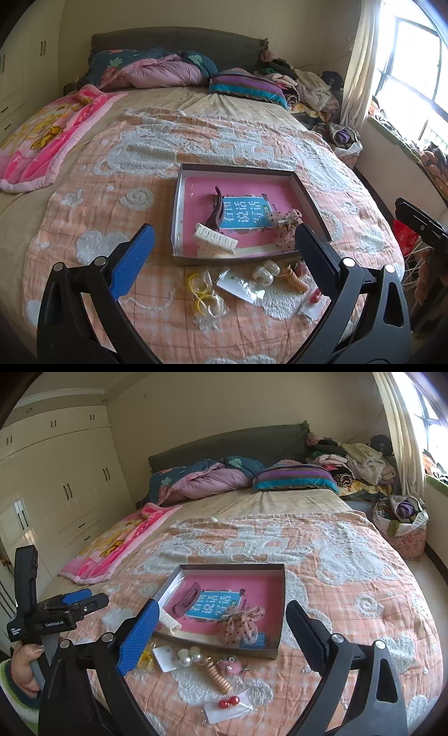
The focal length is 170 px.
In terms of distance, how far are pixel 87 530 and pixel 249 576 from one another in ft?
7.982

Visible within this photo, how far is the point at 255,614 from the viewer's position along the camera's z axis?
304 millimetres

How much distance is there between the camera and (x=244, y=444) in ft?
5.507

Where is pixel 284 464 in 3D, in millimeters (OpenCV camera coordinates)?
(494, -734, 1175)

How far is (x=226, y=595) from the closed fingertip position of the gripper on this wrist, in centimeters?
27.8

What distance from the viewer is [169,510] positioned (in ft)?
4.108

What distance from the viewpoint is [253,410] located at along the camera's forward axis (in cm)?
153.5

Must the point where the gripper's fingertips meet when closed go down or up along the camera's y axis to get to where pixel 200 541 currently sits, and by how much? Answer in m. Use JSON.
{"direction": "up", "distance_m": 0.093}

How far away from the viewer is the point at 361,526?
51.0 centimetres

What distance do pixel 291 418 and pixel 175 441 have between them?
1576mm

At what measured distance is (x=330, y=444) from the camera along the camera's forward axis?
4.173ft

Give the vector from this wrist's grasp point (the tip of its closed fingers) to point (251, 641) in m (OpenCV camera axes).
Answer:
(0.045, 0.102, 0.125)

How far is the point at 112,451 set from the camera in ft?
6.714

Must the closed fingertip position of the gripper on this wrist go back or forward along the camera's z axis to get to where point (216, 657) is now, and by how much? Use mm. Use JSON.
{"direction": "forward", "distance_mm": 148}

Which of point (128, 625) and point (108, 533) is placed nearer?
point (128, 625)

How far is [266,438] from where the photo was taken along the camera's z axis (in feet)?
5.194

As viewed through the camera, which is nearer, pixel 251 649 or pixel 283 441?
pixel 251 649

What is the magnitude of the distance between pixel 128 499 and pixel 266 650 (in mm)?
3120

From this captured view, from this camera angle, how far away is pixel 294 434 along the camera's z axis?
4.822 ft

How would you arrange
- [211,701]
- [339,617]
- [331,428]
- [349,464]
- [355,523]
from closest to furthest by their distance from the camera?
[211,701] < [339,617] < [355,523] < [349,464] < [331,428]

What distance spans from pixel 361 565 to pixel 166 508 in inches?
55.76

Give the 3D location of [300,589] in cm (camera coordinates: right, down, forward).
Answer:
(17.9, 7.7, 36.3)

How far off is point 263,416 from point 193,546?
199.5 cm

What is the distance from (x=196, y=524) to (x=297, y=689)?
78.1 cm

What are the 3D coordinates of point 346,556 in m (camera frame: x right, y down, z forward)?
(0.362, 0.000, 0.412)

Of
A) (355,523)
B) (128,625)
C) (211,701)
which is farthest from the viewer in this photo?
(355,523)

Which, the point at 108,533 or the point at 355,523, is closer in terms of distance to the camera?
the point at 355,523
